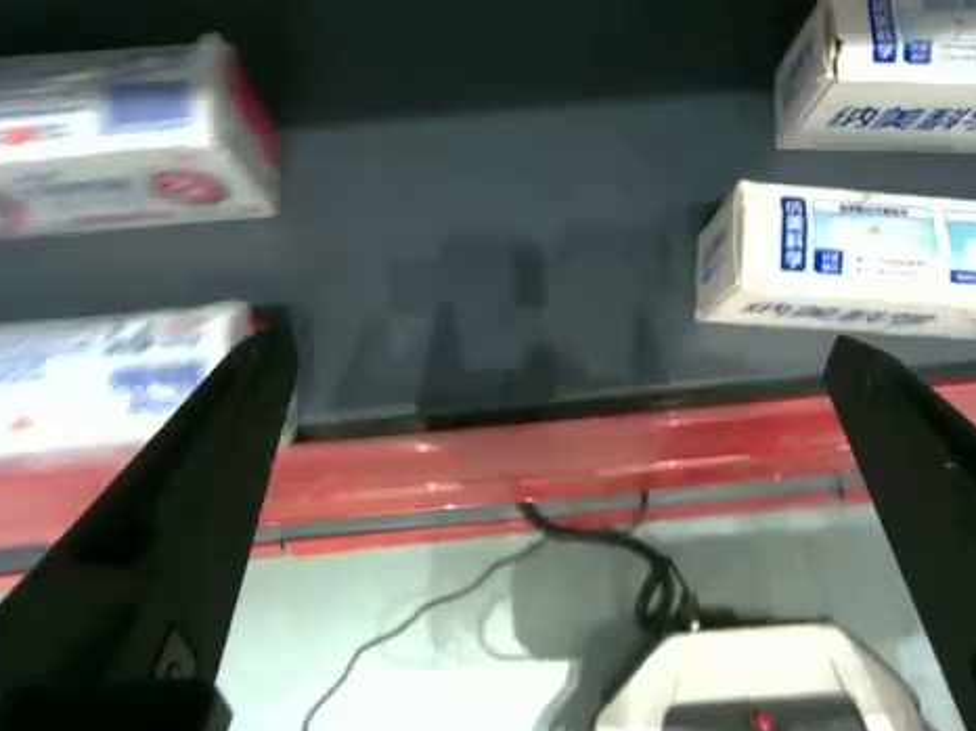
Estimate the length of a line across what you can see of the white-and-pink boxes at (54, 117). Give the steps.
True span ≈ 6.8 cm
Endpoints: (50, 55), (64, 231)
Apparent span = √((64 − 50)² + (231 − 55)²) = 177 px
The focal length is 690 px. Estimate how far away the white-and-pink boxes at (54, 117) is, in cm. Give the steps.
Distance = focal length × true span / apparent span = 690 × 6.8 / 177 = 26.5 cm
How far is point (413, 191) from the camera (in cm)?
30.3
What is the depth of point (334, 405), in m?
0.283
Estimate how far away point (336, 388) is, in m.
0.284
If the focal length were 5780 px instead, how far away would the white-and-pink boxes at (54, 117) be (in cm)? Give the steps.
Distance = focal length × true span / apparent span = 5780 × 6.8 / 177 = 222.1 cm
